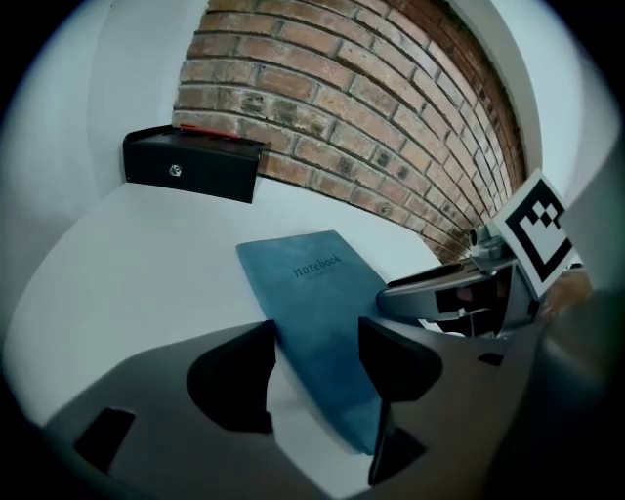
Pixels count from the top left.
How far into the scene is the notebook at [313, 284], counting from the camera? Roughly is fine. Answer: Roughly 12 cm from the viewpoint.
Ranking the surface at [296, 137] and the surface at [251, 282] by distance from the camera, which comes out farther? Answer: Looks like the surface at [296, 137].
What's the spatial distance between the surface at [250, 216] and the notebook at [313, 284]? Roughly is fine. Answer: Straight line: 14 cm.
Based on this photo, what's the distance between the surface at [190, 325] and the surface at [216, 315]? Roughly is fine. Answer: Estimated: 2 cm.
